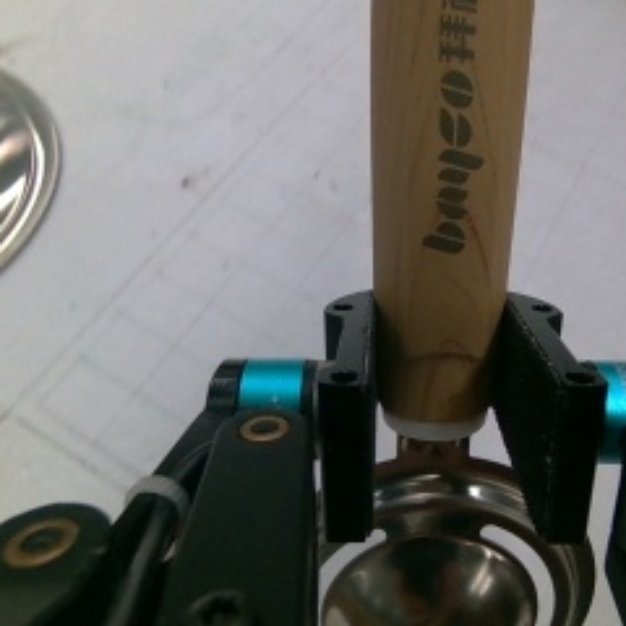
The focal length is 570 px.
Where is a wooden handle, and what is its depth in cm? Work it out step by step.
Location: (449, 45)
Opposite edges: (374, 220), (512, 220)
Apparent size = 512 − 374 = 138 px
Physical size ≈ 2.1 cm
Distance from the camera = focal length × physical size ÷ apparent size = 570 × 2.1 ÷ 138 = 8.7 cm
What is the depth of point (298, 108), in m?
0.25
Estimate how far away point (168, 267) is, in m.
0.21
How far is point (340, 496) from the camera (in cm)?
7.6
